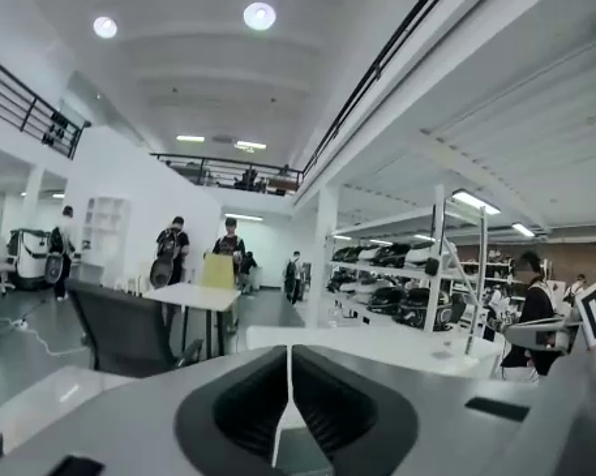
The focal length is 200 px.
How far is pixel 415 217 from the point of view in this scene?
1.319 metres

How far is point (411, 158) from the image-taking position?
235.8cm

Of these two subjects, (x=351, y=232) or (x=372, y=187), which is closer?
(x=351, y=232)

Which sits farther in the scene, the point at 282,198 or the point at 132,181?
the point at 282,198

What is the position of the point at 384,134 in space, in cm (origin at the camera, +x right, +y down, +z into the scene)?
(80.6, -96.7, 167.9)

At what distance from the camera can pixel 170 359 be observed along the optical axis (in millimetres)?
633

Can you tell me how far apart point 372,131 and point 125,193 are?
420.8 centimetres

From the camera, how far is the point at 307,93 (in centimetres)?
495.9

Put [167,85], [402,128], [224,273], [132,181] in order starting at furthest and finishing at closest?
[167,85], [132,181], [224,273], [402,128]

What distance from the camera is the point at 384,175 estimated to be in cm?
298.8

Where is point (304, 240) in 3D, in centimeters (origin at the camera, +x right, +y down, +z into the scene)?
(20.9, 8.1, 626.0)

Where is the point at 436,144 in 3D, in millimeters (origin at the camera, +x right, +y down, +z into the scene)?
(1531, -1053, 1861)

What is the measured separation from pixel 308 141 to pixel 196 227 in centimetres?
425.9

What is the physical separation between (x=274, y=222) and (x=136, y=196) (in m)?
3.788

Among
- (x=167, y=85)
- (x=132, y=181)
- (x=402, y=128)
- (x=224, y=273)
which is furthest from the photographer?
(x=167, y=85)

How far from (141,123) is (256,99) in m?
4.124

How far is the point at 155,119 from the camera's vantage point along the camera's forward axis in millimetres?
5485

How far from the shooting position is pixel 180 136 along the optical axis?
6634 mm

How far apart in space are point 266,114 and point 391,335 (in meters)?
7.057

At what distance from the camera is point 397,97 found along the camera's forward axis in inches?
54.79

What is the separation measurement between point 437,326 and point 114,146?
5674mm

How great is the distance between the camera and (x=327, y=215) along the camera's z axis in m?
3.050

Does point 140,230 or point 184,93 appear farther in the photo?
point 184,93
